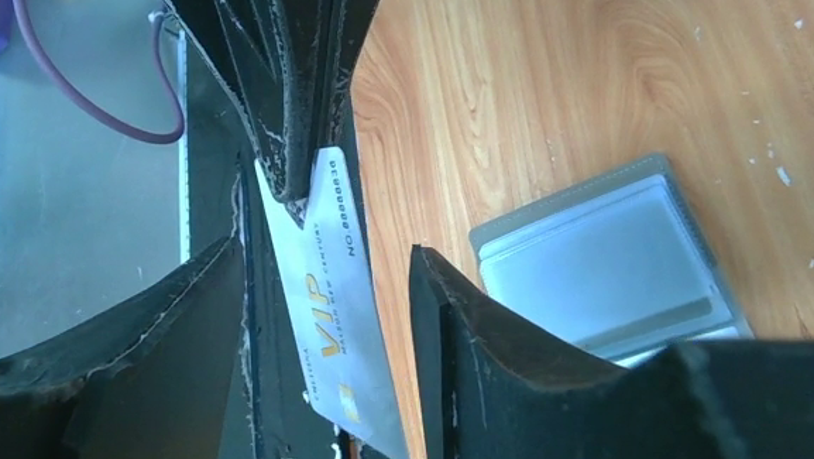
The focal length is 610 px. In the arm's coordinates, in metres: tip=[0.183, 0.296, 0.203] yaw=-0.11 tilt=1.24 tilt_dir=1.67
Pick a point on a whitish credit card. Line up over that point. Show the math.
Whitish credit card: pixel (318, 250)
Going straight down, the gripper lands at: (339, 260)
Gap right in the image ≈ -0.011 m
Gap up in the image ≈ 0.005 m
Image right, in the arm's axes = (cos(yaw), sin(yaw)) = (cos(-0.11), sin(-0.11)) = (0.994, -0.110)
Image up, in the arm's axes = (-sin(yaw), cos(yaw)) = (0.110, 0.994)
Move = gap right · image right + gap up · image up = -0.011 · (0.994, -0.110) + 0.005 · (0.110, 0.994) = (-0.010, 0.006) m
Goal = tip + move = (0.183, 0.296) + (-0.010, 0.006) = (0.173, 0.302) m
Length of the move = √((-0.010)² + 0.006²) = 0.012 m
Already lined up (within 0.02 m)? 0.012 < 0.02, so yes
